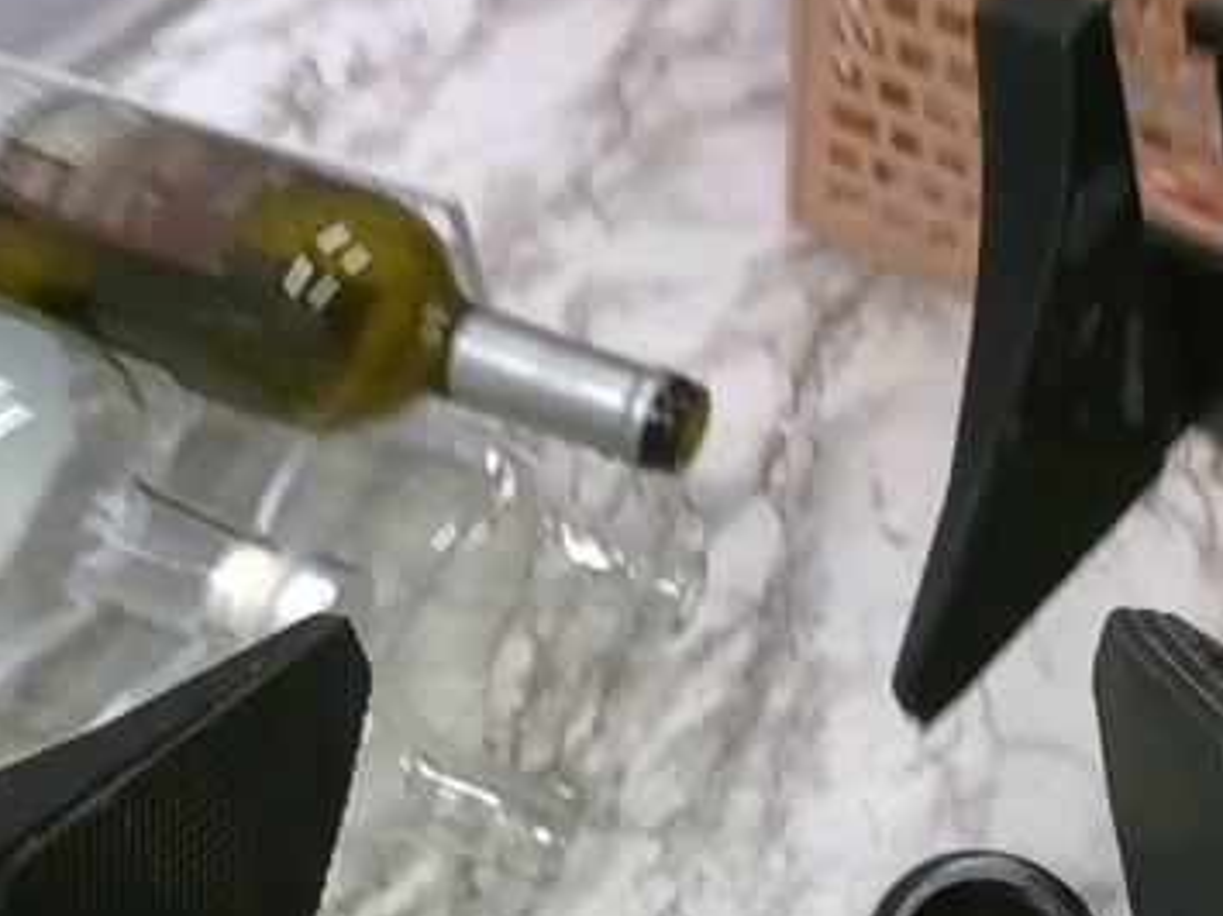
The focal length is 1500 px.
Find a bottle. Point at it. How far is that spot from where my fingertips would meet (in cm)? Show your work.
Where the fingertips would meet: at (726, 648), depth ≈ 14.9 cm
Bottle: at (211, 253), depth ≈ 40.0 cm
Forward = object depth − fingertip depth = 40.0 − 14.9 = 25.1 cm
Right of the fingertips ≈ -15.1 cm
Down from the fingertips ≈ -7.4 cm
Total distance = √(forward² + right² + down²) = √(25.1² + (-15.1)² + (-7.4)²) = 30.2 cm
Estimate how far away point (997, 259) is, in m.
0.242
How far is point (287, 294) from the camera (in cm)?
40.3
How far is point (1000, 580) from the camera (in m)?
0.256
